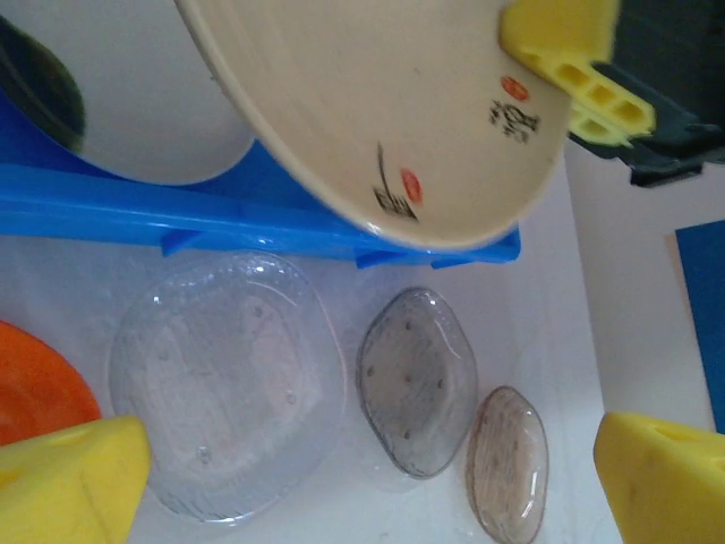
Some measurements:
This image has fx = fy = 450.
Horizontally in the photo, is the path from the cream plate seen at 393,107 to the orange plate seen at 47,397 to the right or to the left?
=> left
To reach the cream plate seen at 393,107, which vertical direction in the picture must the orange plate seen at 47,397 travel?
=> up
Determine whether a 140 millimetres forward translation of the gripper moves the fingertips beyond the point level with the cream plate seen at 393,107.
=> yep
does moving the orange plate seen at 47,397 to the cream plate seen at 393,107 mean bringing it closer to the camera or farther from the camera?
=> closer
